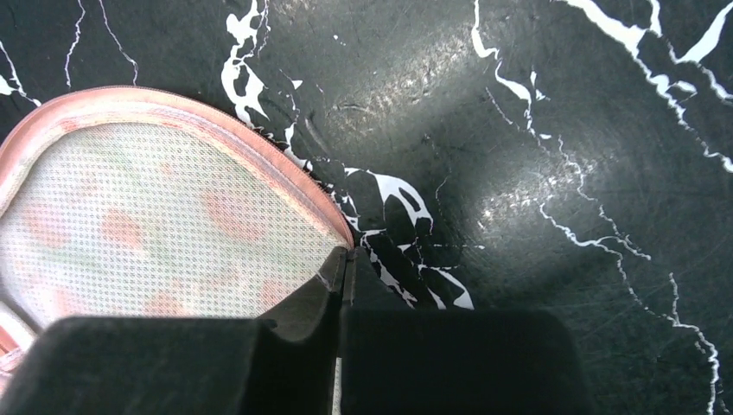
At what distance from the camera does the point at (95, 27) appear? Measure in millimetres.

154 millimetres

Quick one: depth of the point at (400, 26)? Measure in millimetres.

130 millimetres

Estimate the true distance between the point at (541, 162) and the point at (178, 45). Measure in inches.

5.7 inches

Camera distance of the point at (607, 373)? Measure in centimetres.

14.3 centimetres

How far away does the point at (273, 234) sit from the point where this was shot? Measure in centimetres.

15.6 centimetres

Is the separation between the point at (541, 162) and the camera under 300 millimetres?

Yes

